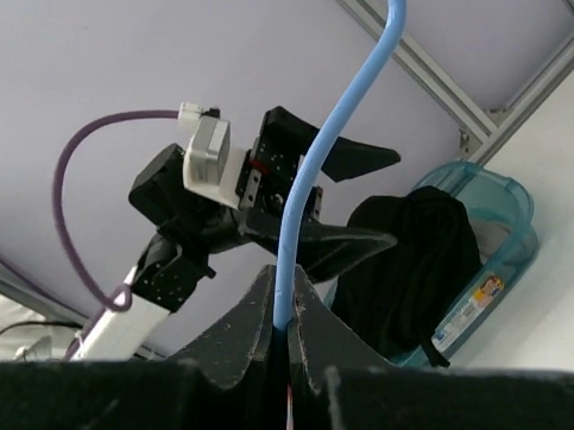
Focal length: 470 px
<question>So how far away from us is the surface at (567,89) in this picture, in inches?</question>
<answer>About 29.8 in.</answer>
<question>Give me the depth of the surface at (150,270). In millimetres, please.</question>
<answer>About 477 mm.</answer>
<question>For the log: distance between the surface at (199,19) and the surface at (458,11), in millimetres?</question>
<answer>About 429 mm.</answer>
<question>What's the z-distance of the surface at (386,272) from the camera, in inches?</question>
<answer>About 25.6 in.</answer>
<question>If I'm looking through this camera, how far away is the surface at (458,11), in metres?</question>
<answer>About 0.769 m.</answer>
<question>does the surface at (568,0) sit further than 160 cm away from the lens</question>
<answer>No.</answer>
